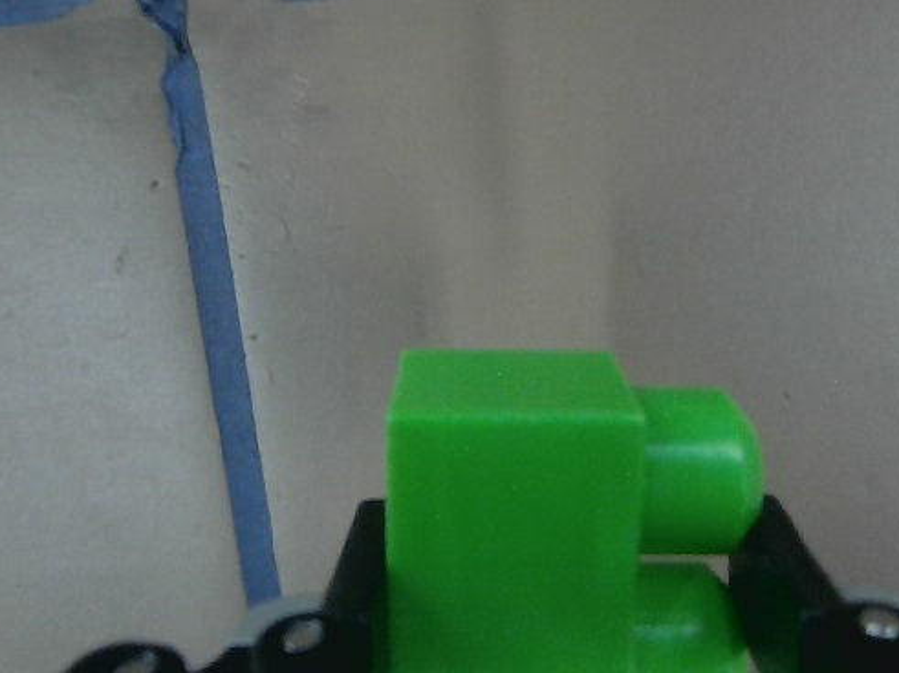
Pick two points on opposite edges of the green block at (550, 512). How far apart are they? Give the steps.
Real span ≈ 5.9 cm
Edges: (389, 512), (755, 512)
Span in pixels = 755 - 389 = 366 px
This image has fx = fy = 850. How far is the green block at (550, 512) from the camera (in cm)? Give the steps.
Depth = focal length · real span / span in pixels = 850 · 5.9 / 366 = 13.7 cm
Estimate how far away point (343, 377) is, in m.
0.224
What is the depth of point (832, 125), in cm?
21.1
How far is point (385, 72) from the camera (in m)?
0.208
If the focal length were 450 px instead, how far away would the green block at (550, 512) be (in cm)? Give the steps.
Depth = focal length · real span / span in pixels = 450 · 5.9 / 366 = 7.3 cm
